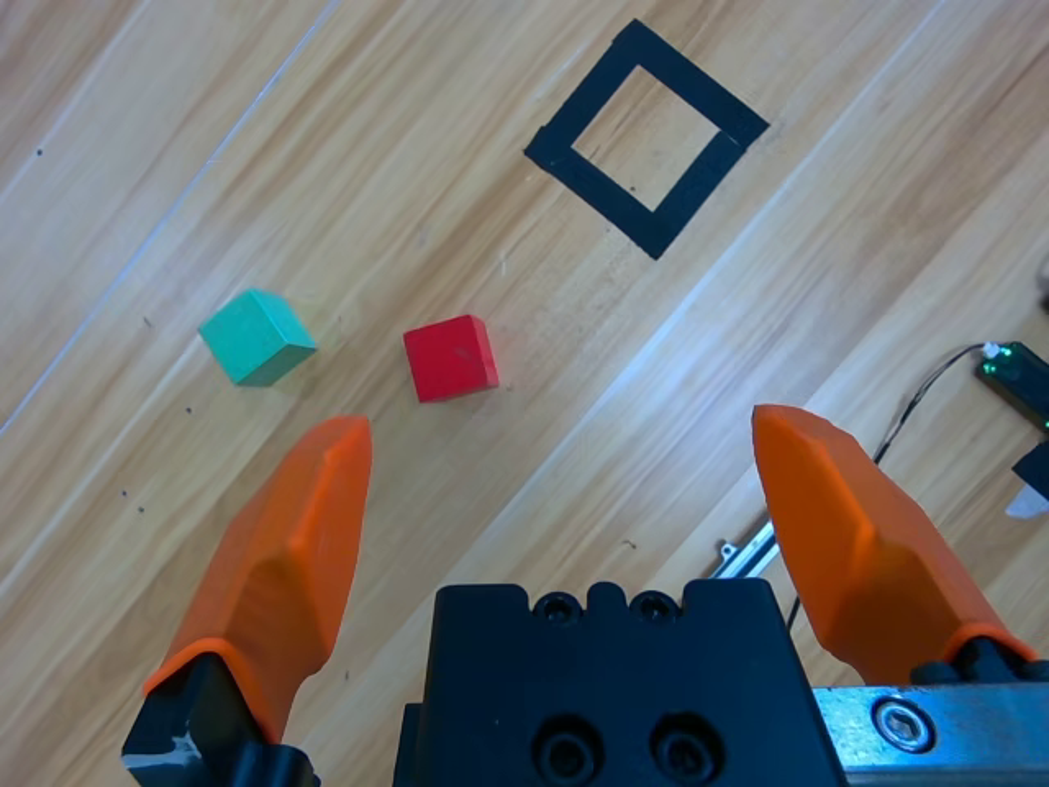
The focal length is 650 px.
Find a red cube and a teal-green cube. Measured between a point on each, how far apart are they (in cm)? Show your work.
Red cube: at (449, 353), depth: about 34.7 cm
Teal-green cube: at (256, 336), depth: about 35.7 cm
Offset across the image: about 10.9 cm
Depth offset = 35.7 - 34.7 = 1.0 cm
Total distance = sqrt(offset across the image^2 + depth offset^2) = sqrt(10.9^2 + 1.0^2) = 10.9 cm
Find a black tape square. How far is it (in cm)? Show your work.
Position in the image: (635, 48)
Opposite edges: (591, 204), (701, 70)
Size in pixels = sqrt((701 - 591)^2 + (204 - 70)^2) = 173 px
Actual size: about 10.0 cm
Distance = focal length * actual size / size in pixels = 650 * 10.0 / 173 = 37.6 cm
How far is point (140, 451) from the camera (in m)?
0.408
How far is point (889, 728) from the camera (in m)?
0.067
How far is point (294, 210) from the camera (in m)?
0.398
